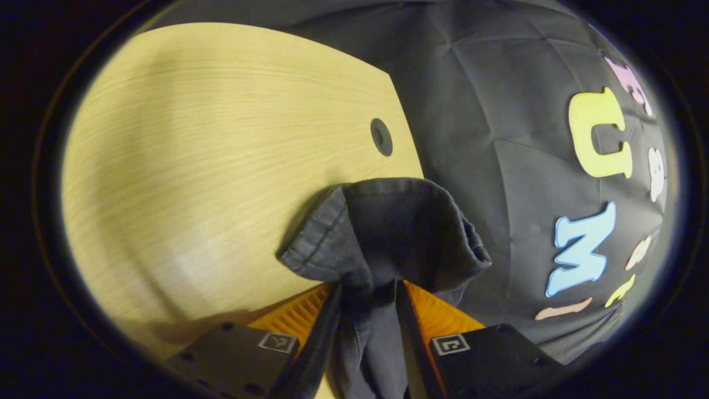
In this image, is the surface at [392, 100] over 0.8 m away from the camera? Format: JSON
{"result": false}

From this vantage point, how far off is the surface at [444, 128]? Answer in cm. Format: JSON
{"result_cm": 58.6}

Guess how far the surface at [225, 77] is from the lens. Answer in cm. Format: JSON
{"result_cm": 10.7}

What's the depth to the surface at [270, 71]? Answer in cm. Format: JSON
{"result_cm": 14.4}

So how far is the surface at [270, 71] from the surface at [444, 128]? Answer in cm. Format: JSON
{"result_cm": 59.0}

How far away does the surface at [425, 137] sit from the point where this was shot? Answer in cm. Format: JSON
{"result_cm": 62.7}

